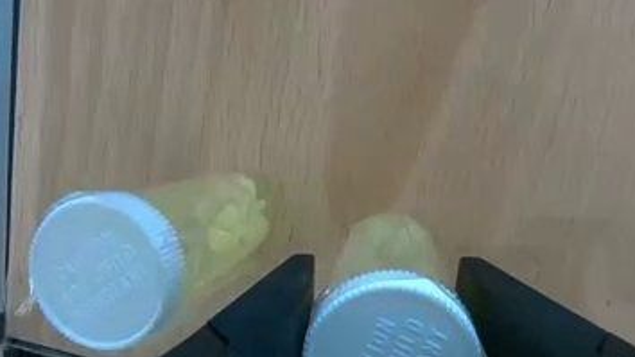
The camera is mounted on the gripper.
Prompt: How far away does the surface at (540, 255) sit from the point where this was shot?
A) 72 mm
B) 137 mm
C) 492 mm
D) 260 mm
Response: B

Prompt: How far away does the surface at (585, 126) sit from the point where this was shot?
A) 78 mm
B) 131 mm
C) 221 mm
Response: B

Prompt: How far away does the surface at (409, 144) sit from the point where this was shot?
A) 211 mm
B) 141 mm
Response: B

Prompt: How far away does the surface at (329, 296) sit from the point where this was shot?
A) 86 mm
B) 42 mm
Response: A

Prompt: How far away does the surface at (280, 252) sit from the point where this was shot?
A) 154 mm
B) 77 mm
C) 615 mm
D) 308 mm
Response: A

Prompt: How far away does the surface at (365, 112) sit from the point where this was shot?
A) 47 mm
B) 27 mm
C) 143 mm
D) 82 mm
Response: C

